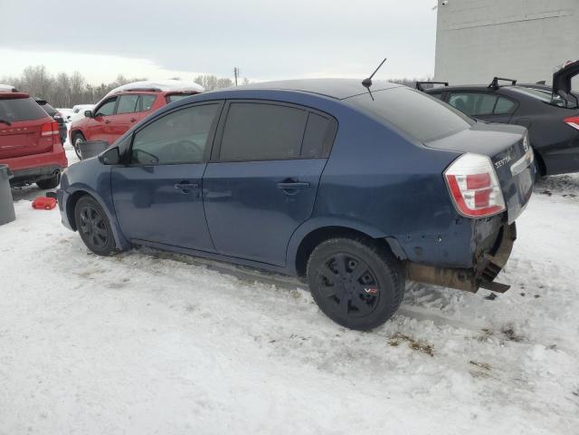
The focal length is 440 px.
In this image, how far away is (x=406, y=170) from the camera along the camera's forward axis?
8.64ft

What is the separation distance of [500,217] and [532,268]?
1.34 meters

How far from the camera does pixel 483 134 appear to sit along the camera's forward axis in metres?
3.07

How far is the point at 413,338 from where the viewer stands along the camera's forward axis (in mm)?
2961

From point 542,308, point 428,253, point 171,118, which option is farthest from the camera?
point 171,118

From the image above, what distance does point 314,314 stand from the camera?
3316 millimetres

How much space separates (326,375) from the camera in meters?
2.65

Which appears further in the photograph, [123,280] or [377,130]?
[123,280]

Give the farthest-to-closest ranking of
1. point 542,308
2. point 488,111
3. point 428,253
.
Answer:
1. point 488,111
2. point 542,308
3. point 428,253

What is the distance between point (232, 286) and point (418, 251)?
1.75 m

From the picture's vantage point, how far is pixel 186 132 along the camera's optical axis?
3762mm

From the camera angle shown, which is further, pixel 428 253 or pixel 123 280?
pixel 123 280

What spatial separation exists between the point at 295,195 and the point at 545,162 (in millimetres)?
4718

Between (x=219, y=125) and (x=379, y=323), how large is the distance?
193 centimetres

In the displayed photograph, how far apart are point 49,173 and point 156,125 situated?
4.24m

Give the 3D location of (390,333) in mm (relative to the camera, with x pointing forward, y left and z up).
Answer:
(3027, -687, -792)

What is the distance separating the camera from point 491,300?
11.0ft

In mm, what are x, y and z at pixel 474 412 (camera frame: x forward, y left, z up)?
(2303, -958, -1010)

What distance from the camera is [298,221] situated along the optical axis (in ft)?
10.1

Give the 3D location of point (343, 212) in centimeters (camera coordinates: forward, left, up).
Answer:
(285, -34, 3)

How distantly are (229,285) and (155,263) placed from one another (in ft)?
3.24

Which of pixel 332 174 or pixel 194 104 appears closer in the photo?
pixel 332 174

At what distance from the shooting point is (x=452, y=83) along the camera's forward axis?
859 inches
